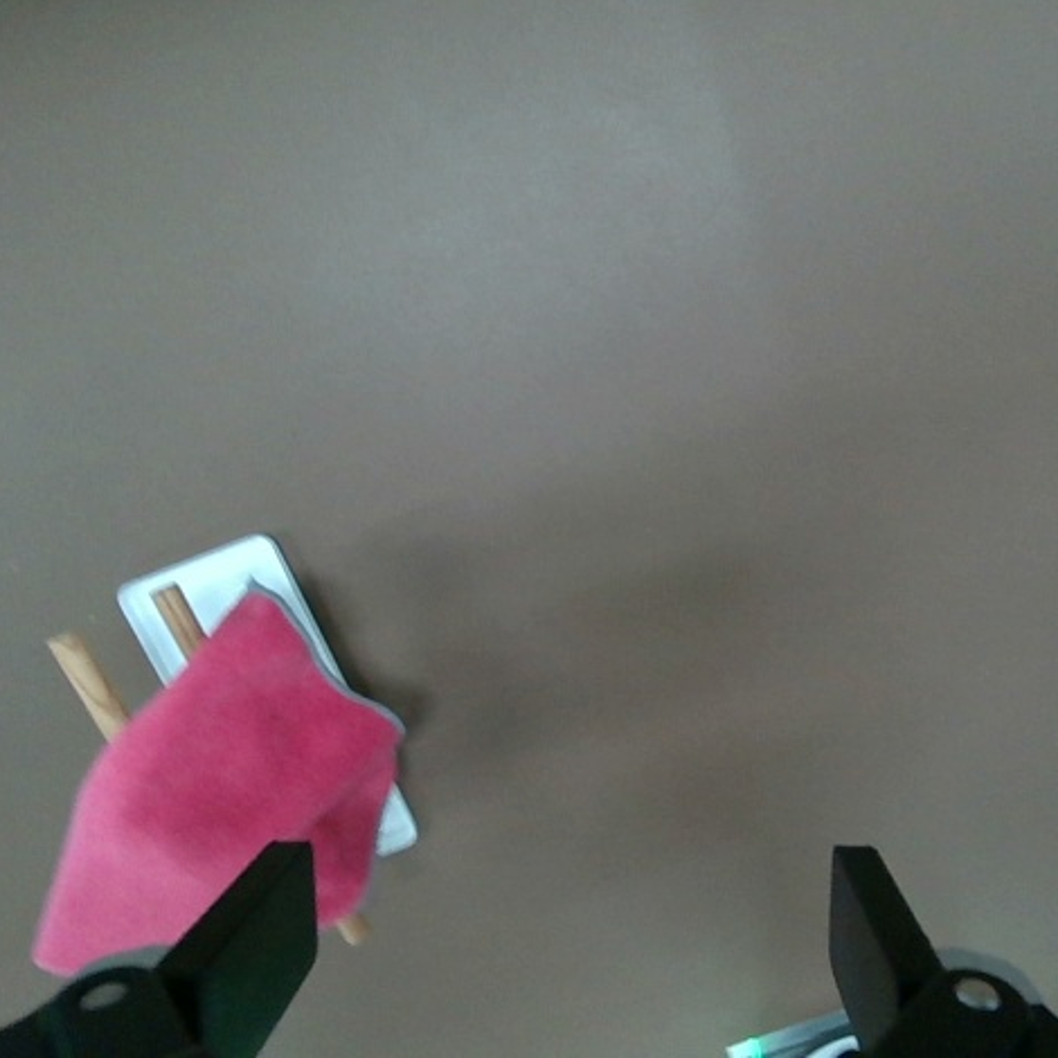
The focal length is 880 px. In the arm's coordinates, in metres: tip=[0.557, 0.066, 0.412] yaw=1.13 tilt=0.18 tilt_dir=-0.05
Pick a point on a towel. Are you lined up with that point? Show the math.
Towel: pixel (253, 752)
Where the gripper would land: (571, 464)
Offset right in the image ≈ -0.184 m
Offset up in the image ≈ -0.137 m
Image right, in the arm's axes = (cos(yaw), sin(yaw)) = (cos(1.13), sin(1.13)) = (0.427, 0.904)
Image up, in the arm's axes = (-sin(yaw), cos(yaw)) = (-0.904, 0.427)
Move = offset right × image right + offset up × image up = -0.184 × (0.427, 0.904) + (-0.137) × (-0.904, 0.427) = (0.045, -0.225) m
Target = tip + move = (0.557, 0.066) + (0.045, -0.225) = (0.602, -0.159) m
Length of the move = √(0.045² + (-0.225)²) = 0.229 m
Lined up (within 0.02 m)? 0.229 ≥ 0.02, so no
